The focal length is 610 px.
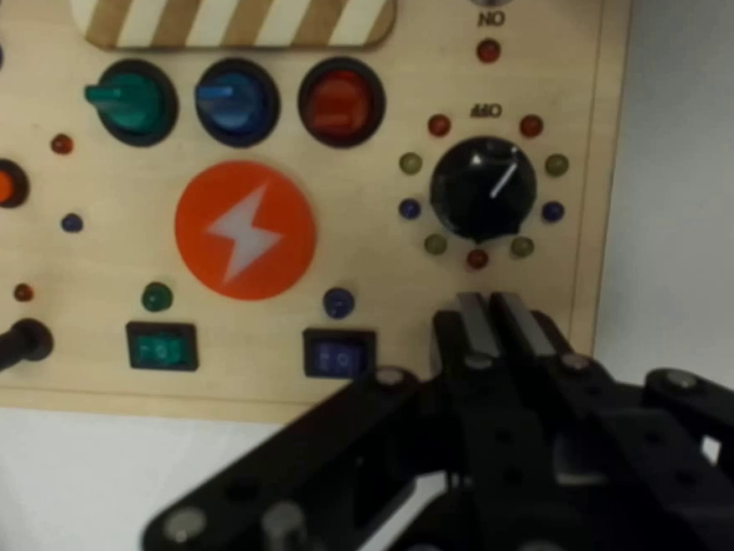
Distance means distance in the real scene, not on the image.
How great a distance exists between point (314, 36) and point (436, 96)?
0.034m

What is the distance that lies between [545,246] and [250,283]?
0.081 m

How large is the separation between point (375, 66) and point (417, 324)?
70mm

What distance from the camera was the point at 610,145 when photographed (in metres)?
0.151

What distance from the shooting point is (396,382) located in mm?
118

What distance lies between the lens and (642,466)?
0.092 m

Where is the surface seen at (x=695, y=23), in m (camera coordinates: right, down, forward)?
(0.086, -0.066, 0.159)

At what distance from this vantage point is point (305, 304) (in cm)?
17.5

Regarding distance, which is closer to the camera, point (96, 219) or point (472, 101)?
point (472, 101)

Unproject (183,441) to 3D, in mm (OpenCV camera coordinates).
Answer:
(-66, 60, 223)

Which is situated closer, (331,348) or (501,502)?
(501,502)

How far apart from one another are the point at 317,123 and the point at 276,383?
0.077 meters

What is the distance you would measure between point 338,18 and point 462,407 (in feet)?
0.318

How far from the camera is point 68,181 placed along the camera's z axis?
17.3 centimetres

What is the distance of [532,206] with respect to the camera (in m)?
0.151

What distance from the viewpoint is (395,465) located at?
4.75 inches

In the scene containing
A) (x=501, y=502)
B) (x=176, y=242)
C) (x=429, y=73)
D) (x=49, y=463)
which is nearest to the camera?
(x=501, y=502)

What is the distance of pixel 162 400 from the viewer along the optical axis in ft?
0.622

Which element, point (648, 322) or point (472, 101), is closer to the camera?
point (472, 101)

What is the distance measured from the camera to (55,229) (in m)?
0.178

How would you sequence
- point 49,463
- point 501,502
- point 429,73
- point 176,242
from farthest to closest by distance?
1. point 49,463
2. point 176,242
3. point 429,73
4. point 501,502

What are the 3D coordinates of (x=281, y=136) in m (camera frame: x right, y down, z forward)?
(-0.023, -0.037, 0.162)

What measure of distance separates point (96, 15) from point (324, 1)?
58 mm
